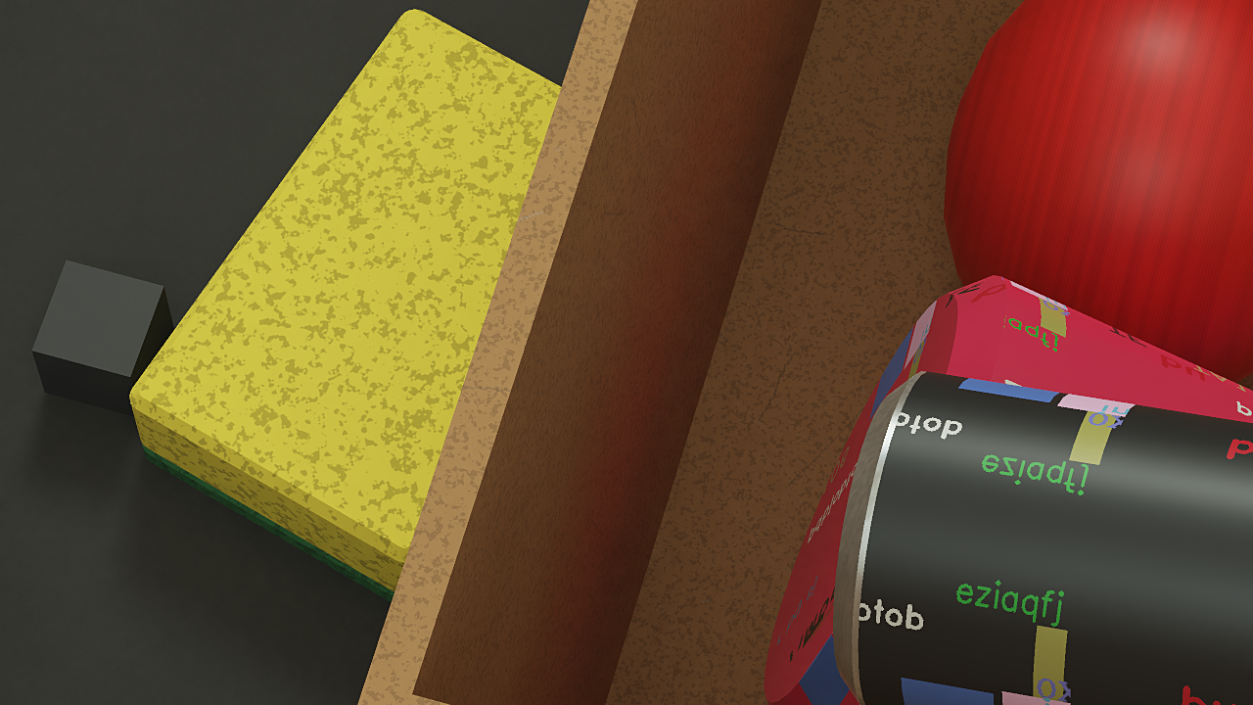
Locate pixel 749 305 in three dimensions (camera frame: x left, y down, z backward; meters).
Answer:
(-0.024, -0.009, -0.922)

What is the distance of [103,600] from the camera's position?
903mm

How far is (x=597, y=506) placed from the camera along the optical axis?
0.806 meters

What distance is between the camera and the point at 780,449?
2.985 ft

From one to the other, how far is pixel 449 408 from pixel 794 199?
0.088 metres

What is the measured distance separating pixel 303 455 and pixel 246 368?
21 millimetres

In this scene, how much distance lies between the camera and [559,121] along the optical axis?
2.283 ft

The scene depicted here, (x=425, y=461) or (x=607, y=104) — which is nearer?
(x=607, y=104)

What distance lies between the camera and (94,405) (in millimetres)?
919

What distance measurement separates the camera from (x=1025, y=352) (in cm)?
78.2

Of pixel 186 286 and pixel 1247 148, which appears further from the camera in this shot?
pixel 186 286

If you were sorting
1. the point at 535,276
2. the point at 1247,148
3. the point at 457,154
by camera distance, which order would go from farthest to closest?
the point at 457,154 > the point at 1247,148 > the point at 535,276

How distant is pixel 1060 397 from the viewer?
0.730 metres

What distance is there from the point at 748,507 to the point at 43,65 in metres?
0.168

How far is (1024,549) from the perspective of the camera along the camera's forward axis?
71.0 centimetres

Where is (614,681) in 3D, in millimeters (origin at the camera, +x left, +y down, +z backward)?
(2, 61, -891)

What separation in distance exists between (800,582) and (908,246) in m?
0.117
